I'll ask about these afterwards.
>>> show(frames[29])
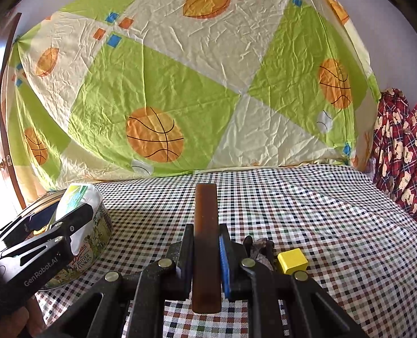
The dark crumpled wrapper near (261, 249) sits 17.5 centimetres from the camera.
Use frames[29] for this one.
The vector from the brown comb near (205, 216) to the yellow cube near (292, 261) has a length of 12.0 centimetres.
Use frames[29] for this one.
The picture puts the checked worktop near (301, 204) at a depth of 29.7 centimetres.
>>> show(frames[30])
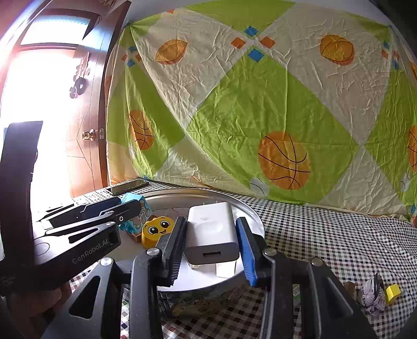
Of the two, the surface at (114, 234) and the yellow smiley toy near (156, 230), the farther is the yellow smiley toy near (156, 230).
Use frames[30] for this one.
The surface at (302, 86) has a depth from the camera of 32.5 centimetres.
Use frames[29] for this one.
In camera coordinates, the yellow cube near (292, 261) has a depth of 15.1 centimetres.
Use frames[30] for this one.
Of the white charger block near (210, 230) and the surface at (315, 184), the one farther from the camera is the surface at (315, 184).
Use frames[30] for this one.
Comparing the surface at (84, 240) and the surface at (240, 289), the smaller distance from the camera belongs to the surface at (84, 240).
